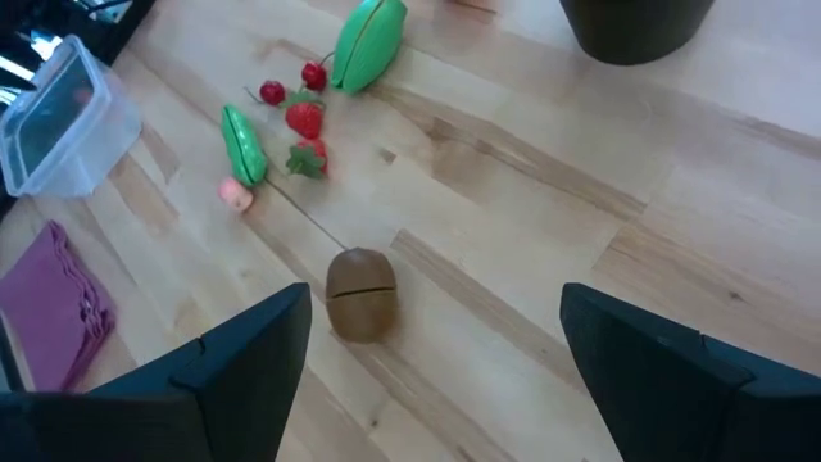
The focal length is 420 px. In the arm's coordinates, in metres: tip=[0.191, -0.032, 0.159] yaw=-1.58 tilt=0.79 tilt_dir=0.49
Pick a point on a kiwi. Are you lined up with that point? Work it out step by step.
Kiwi: at (361, 294)
Where the gripper would land if lowered vertically: (548, 336)
Error right in the image: about -0.109 m
Error up in the image: about 0.027 m
Image right, in the arm's axes = (cos(yaw), sin(yaw)) = (cos(-1.58), sin(-1.58)) = (-0.009, -1.000)
Image up, in the arm's axes = (-sin(yaw), cos(yaw)) = (1.000, -0.009)
Move = error right * image right + error up * image up = -0.109 * (-0.009, -1.000) + 0.027 * (1.000, -0.009) = (0.028, 0.109) m
Goal = tip + move = (0.191, -0.032) + (0.028, 0.109) = (0.219, 0.077) m
Length of the move = sqrt(0.028^2 + 0.109^2) = 0.113 m
Lined up (within 0.02 m)? 0.113 >= 0.02, so no
